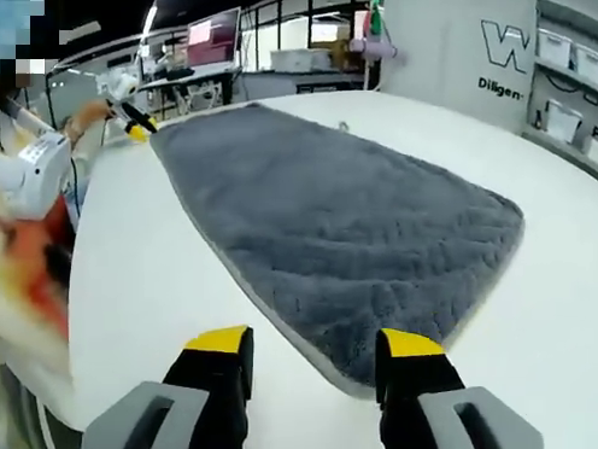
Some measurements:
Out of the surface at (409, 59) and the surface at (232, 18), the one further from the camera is the surface at (409, 59).
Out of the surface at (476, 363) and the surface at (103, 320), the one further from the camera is the surface at (103, 320).
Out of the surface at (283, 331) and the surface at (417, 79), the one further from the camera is the surface at (417, 79).
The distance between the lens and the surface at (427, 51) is 192.8 centimetres.
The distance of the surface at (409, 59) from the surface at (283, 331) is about 289.8 centimetres.
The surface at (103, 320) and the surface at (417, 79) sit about 292.7 centimetres from each other.
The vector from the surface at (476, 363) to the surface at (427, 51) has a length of 285.6 centimetres.
